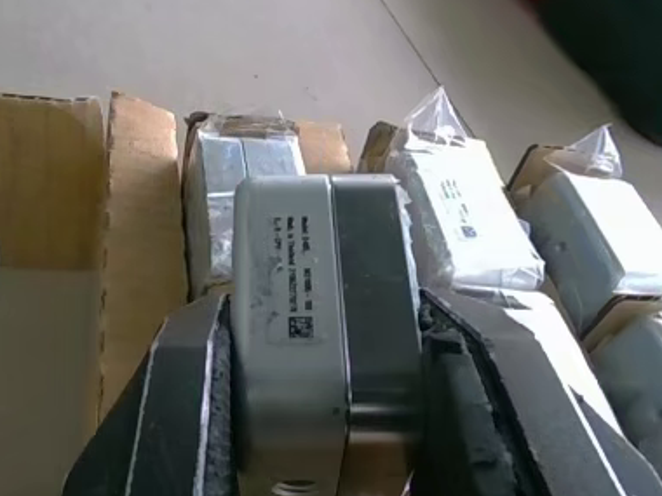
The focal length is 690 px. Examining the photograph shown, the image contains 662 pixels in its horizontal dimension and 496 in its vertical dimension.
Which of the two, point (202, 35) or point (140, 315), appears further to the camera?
point (202, 35)

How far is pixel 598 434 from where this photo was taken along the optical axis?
0.07m

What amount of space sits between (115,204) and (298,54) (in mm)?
146

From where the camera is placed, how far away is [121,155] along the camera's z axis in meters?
0.15

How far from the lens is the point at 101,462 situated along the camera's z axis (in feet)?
0.20

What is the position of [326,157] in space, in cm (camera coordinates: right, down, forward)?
(-0.1, -2.3, 18.0)

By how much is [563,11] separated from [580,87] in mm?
36

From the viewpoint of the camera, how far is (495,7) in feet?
1.12

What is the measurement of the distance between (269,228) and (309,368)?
0.02m

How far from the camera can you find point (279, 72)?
10.19 inches

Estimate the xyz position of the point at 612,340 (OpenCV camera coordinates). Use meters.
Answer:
(0.058, 0.019, 0.149)

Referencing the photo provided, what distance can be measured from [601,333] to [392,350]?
3.37 inches

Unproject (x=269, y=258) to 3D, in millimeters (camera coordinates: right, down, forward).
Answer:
(-8, 1, 88)

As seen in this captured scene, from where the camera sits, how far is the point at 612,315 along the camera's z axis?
0.15 meters

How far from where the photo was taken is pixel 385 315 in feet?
0.28

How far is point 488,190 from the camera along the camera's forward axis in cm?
15.5

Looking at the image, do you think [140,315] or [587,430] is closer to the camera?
[587,430]

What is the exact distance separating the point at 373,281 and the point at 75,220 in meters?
0.10

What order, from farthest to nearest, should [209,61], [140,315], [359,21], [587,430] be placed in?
[359,21] > [209,61] > [140,315] > [587,430]

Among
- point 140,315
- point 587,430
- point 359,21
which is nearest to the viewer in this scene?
point 587,430

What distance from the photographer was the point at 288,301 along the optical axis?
0.276 feet

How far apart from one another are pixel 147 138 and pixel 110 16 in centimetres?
12.0

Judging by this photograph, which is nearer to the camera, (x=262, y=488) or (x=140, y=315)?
(x=262, y=488)
